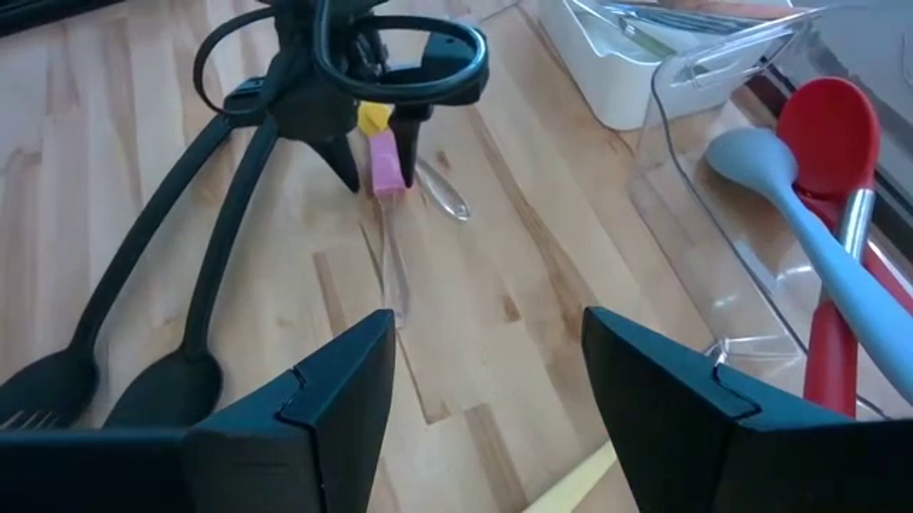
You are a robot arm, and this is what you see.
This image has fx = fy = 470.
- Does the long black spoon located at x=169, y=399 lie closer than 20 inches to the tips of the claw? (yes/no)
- yes
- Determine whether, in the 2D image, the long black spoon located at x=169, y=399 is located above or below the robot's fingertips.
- below
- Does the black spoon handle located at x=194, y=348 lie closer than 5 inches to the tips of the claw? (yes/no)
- no
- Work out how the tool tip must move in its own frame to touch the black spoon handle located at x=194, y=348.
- left by 7.7 inches / down by 4.9 inches / forward by 7.4 inches
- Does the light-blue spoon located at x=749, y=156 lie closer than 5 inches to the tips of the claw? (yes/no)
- no
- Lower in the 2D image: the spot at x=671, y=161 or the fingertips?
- the fingertips
